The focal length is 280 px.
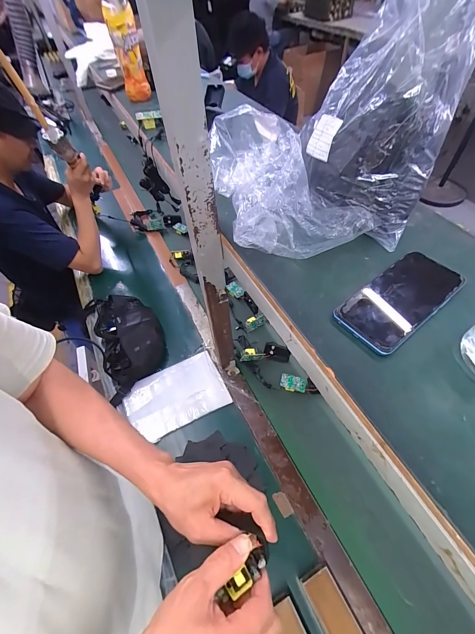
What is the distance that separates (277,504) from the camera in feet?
2.01

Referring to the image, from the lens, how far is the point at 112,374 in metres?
0.77

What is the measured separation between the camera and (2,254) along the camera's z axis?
99.4 centimetres

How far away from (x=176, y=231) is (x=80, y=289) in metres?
0.43

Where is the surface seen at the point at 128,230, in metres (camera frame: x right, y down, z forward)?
(-0.460, -0.366, 1.204)

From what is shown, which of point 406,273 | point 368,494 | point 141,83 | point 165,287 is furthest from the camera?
point 165,287

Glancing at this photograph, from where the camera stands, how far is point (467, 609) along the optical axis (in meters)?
0.47

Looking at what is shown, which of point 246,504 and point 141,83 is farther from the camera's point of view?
point 141,83

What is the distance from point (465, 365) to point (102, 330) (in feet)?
2.73

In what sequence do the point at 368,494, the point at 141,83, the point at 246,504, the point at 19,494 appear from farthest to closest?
the point at 141,83
the point at 368,494
the point at 246,504
the point at 19,494

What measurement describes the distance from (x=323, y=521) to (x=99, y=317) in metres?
0.79

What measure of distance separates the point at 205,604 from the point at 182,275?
906 millimetres

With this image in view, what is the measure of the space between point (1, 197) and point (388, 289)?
108.7 cm

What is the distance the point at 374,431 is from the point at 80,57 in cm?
160.4

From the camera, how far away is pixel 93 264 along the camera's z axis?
100.8 cm

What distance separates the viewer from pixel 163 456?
1.252 ft

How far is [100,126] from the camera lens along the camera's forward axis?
90.35 inches

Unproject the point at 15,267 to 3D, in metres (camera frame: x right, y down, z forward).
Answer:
(-0.797, -0.178, 1.022)

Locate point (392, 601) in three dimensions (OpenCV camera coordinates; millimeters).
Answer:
(287, 525, 527)

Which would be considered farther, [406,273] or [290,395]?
[290,395]

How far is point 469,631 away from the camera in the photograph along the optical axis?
465 mm

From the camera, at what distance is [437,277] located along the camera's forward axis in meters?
0.35

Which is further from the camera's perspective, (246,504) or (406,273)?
(406,273)
